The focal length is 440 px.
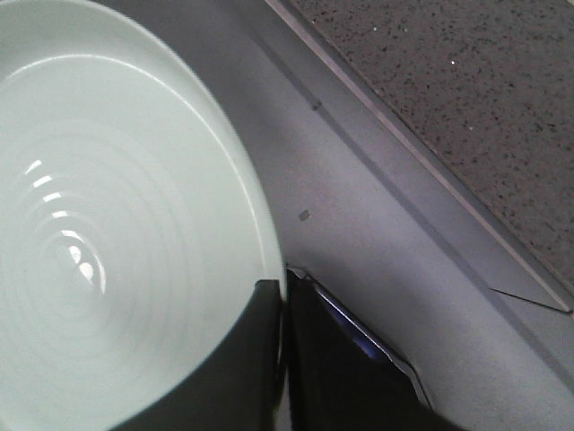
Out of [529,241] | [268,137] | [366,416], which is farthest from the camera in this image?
[268,137]

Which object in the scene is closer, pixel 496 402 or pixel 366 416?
pixel 366 416

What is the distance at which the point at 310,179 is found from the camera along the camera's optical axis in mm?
1171

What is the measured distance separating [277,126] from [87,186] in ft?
3.536

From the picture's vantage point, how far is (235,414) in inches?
2.37

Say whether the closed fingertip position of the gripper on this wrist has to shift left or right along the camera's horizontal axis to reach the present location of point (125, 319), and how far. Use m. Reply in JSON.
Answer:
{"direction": "left", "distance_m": 0.053}

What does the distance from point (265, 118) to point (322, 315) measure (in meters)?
1.156

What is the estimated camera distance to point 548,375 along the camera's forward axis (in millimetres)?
987

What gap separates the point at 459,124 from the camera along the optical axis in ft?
0.839

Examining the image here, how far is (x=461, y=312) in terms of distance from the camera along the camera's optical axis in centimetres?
103.6

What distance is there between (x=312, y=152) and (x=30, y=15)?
3.413 ft

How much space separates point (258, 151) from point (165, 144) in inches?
42.12

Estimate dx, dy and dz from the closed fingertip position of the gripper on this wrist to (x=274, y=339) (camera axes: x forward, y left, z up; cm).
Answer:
(-3.3, 0.2, 0.2)

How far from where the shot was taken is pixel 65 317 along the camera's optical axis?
15.3cm

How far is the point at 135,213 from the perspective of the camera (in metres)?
0.146

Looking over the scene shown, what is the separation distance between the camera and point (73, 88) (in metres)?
0.153

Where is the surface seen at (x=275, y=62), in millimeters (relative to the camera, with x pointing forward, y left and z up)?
(1213, 28, 376)

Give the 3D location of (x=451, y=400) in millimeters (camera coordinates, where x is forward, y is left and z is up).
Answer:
(1033, -384, -465)

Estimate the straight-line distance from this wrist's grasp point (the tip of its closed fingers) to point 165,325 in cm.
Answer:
4.7

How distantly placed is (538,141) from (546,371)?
3.227 ft

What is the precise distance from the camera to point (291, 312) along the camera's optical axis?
9.9 centimetres

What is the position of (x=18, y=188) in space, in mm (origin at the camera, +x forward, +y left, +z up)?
(158, 95, 4)

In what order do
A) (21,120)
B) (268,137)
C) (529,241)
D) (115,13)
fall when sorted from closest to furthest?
(115,13), (21,120), (529,241), (268,137)

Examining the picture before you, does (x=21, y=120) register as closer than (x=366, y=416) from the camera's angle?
No

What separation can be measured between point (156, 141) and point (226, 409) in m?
0.101

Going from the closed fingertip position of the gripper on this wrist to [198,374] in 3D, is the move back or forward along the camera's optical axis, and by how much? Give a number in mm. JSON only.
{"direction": "back", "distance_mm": 48}

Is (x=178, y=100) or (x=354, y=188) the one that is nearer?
(x=178, y=100)
